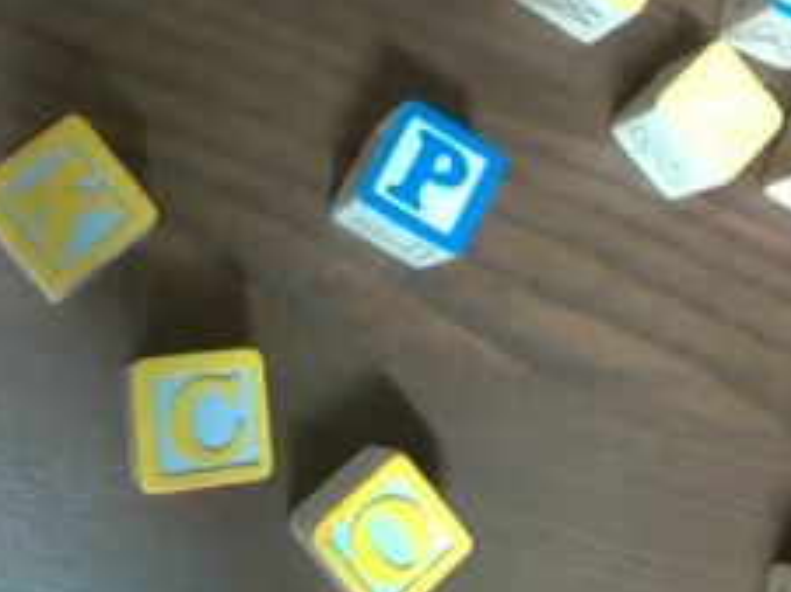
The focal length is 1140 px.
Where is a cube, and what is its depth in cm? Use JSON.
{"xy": [64, 208], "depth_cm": 25.4}
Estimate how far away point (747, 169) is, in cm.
34.5
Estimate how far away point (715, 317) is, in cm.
33.6
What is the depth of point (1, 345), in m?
0.274
